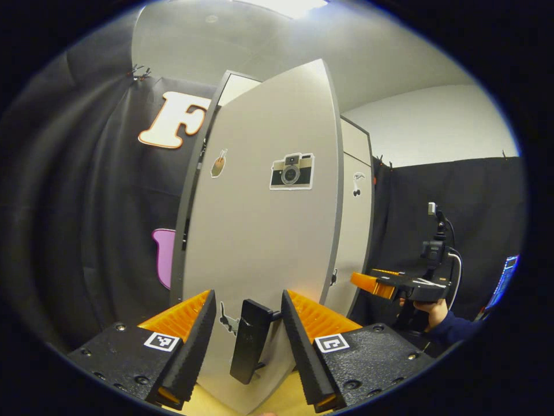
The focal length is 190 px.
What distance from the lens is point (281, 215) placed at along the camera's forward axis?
0.173 m

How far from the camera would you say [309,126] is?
0.171 m

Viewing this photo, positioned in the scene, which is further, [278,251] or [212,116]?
[212,116]

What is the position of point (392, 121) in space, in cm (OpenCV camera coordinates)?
(143.7, -116.9, 168.8)

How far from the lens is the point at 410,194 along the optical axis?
0.949 m

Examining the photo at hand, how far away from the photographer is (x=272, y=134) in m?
0.206

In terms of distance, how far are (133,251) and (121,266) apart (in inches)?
3.75

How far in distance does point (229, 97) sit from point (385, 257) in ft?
3.619

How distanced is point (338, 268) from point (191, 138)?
0.707 m

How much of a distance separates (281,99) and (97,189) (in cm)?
68.3

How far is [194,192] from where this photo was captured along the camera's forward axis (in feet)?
1.005

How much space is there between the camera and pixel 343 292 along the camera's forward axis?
0.432 m

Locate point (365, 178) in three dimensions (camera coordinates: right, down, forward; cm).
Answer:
(26.8, -9.9, 51.0)

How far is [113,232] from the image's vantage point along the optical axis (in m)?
0.476

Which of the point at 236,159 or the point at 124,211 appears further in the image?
the point at 124,211

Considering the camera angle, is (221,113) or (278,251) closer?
(278,251)

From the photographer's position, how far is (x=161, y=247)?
56.4 centimetres
